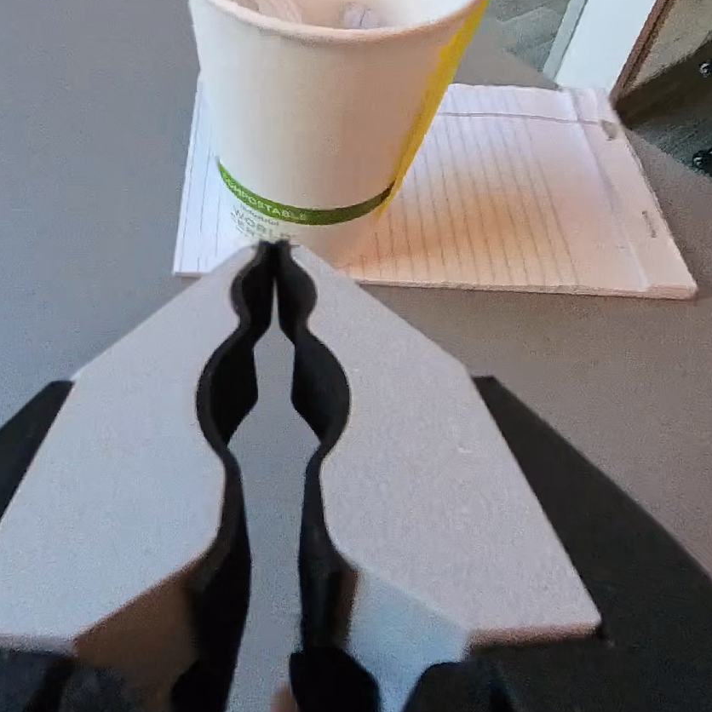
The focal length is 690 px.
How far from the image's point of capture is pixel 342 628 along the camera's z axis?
0.248 ft

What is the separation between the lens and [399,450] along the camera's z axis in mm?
86

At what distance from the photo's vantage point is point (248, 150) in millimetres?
208

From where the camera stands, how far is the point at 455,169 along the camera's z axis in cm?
30.8

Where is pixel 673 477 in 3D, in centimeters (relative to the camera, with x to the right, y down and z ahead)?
(10.1, 3.8, 24.0)

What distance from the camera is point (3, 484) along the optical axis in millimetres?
77

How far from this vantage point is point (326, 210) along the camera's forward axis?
0.224 m

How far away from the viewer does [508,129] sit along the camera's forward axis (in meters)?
0.327

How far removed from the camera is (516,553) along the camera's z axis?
76 mm

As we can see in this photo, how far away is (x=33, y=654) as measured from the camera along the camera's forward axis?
0.062 m
